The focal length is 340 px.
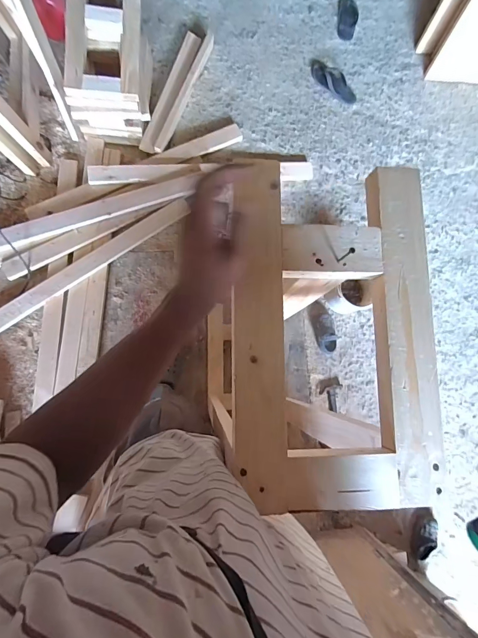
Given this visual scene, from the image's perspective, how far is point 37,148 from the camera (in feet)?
4.400

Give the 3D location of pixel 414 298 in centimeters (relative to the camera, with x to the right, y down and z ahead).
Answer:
(22.8, -2.7, 44.5)

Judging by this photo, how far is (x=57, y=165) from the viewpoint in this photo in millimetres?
1425

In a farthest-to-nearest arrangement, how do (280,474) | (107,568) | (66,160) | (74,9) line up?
(66,160) → (74,9) → (280,474) → (107,568)

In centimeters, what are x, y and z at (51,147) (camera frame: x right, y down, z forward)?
(-79.1, -72.2, 144.0)

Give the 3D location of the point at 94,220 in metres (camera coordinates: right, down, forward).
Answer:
(-0.579, -0.394, 1.372)

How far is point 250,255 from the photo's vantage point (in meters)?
0.425

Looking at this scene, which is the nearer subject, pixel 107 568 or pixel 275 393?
pixel 107 568

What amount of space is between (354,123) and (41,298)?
161.2 cm

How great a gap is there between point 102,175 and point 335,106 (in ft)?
3.754

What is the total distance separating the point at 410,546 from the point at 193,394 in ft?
3.647

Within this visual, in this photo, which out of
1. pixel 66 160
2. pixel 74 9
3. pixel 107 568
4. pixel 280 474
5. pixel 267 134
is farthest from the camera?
pixel 267 134

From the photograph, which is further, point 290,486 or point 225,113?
point 225,113

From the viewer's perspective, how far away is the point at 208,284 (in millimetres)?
373

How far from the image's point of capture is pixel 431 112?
66.22 inches

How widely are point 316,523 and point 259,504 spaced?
1.197 metres

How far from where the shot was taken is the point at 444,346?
1.590 meters

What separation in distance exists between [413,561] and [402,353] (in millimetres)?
1475

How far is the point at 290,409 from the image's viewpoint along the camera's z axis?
3.238ft

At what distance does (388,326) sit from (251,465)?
0.802 feet

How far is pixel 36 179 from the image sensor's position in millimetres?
1404

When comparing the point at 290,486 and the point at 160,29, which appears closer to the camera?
the point at 290,486

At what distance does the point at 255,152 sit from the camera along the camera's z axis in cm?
153.8
